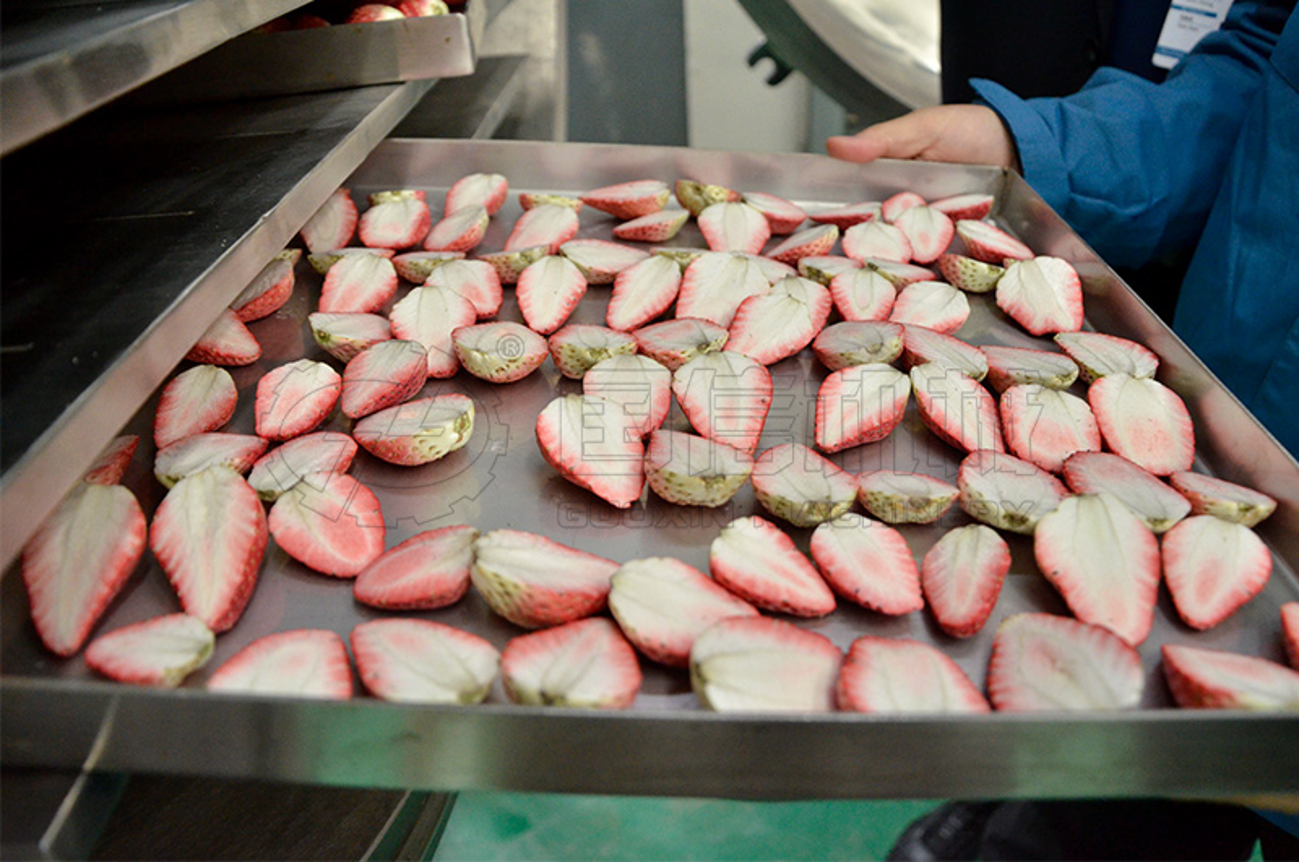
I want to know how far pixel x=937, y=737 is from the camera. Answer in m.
The depth is 0.239 m.
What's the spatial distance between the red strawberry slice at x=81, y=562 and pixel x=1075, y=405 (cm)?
Roughly 28.1 cm.
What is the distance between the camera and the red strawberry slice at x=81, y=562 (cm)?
Depth: 28.4 cm.
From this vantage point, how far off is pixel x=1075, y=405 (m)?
It's about 0.365 m away.
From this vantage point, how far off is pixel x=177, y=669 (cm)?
Looks like 26.3 cm.
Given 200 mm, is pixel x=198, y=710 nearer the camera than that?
nope
